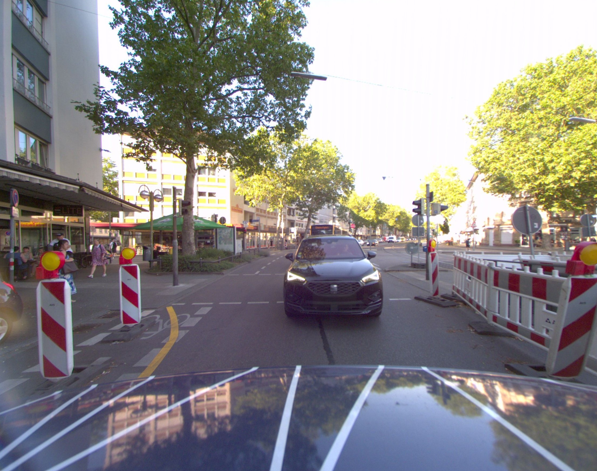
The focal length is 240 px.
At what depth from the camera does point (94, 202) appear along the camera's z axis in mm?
12714

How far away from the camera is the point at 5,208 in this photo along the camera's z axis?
5.68 m

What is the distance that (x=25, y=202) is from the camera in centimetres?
1079

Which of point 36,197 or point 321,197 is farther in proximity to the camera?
point 321,197

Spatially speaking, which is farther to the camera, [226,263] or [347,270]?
[226,263]

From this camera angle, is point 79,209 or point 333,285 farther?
point 79,209

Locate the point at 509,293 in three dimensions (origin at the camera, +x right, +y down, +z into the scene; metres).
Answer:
(2.93, 0.82, 3.38)

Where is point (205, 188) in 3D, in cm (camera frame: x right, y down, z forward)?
(-1221, -614, 3215)

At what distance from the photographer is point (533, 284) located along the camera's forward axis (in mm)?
3012

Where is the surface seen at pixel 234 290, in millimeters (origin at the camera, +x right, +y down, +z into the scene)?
(-2151, 1847, 8093)

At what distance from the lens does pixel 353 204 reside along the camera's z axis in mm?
74850

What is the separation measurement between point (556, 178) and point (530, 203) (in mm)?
20468

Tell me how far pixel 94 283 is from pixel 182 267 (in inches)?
121

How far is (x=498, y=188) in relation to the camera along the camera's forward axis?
1107 inches

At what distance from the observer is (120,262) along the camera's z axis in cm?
1904

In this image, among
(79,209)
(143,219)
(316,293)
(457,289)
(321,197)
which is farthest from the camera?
(321,197)

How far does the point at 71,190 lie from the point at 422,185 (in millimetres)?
62871

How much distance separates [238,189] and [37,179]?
22.9m

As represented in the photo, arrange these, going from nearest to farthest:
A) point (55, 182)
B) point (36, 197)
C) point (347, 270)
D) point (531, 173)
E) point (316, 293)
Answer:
point (316, 293)
point (347, 270)
point (55, 182)
point (36, 197)
point (531, 173)

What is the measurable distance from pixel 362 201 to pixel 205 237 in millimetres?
54047

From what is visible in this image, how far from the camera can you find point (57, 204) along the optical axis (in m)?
12.8

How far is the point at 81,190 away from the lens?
30.9 feet

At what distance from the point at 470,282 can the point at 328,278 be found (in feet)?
9.41
